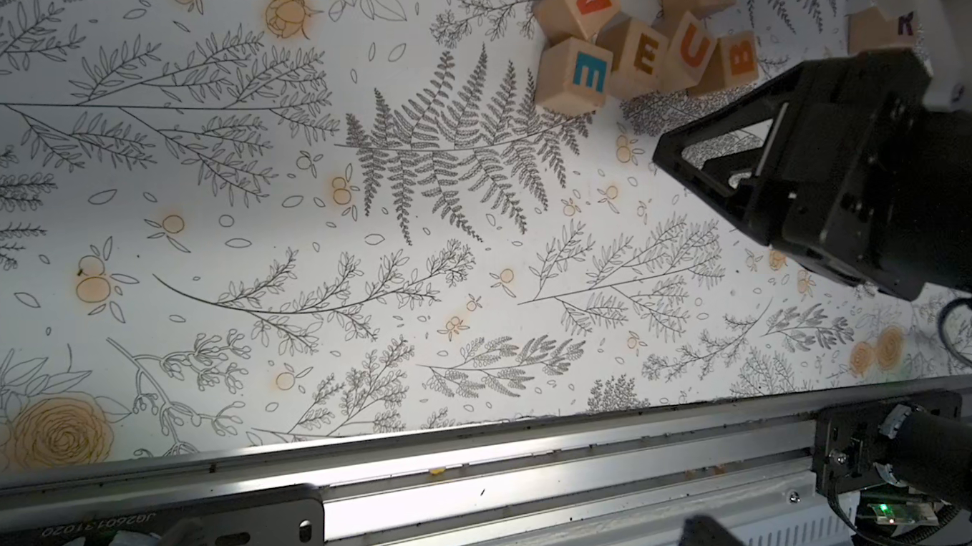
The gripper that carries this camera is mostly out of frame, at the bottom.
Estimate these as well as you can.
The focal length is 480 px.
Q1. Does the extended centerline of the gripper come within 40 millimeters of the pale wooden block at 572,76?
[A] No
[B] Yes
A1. A

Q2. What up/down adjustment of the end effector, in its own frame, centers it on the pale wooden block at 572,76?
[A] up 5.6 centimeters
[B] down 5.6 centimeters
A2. A

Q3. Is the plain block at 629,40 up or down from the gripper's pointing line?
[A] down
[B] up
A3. B

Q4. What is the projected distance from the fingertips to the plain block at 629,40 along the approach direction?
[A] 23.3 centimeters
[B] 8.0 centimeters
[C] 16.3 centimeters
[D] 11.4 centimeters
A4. A

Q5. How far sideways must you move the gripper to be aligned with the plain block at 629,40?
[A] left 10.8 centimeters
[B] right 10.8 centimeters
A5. B

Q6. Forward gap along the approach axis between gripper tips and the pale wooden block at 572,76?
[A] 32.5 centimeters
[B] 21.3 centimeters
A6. B

